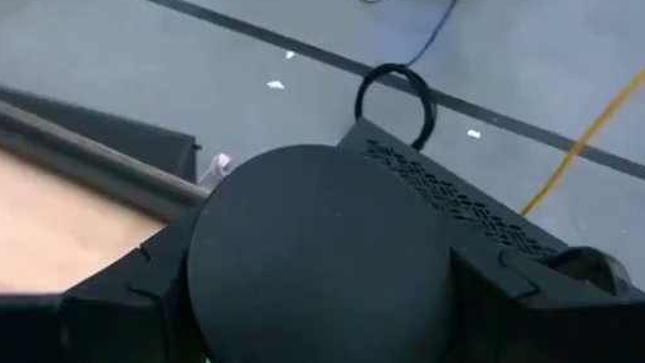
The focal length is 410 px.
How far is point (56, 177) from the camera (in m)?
0.247
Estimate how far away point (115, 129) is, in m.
0.684
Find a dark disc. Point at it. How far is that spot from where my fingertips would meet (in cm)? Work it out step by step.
Where the fingertips would meet: pixel (304, 211), depth: about 10.9 cm
Dark disc: pixel (319, 288), depth: about 6.8 cm
Ahead = object depth - fingertip depth = 6.8 - 10.9 = -4.1 cm
Right of the fingertips: about -0.1 cm
Down from the fingertips: about 0.6 cm
Straight-line distance = sqrt(ahead^2 + right^2 + down^2) = sqrt((-4.1)^2 + (-0.1)^2 + 0.6^2) = 4.1 cm
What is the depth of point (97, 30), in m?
1.554
